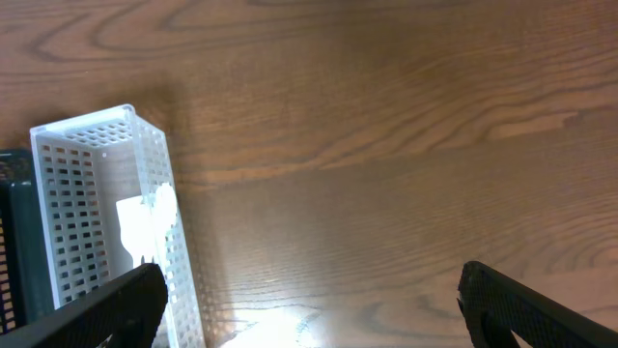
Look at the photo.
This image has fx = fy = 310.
<question>Depth of the spot at pixel (220, 43) from the viewer?</question>
<answer>0.442 m, roughly.</answer>
<question>Say the depth of the spot at pixel (348, 176).</question>
<answer>Around 0.415 m.</answer>
<question>i need the depth for the spot at pixel (499, 88)</question>
<answer>It's about 0.411 m away.</answer>
<question>If I drew a straight line from the spot at pixel (348, 176) to the spot at pixel (220, 43), how long would it be?</question>
<answer>Roughly 0.258 m.</answer>
<question>What's the z-distance of the spot at pixel (535, 67) from the camera?</question>
<answer>Approximately 0.411 m.</answer>
<question>Depth to the spot at pixel (523, 29), please.</question>
<answer>Depth: 0.416 m.</answer>
<question>Determine whether the spot at pixel (601, 140) is located at a distance greater than 0.9 m from the camera. True or false?</question>
<answer>false</answer>
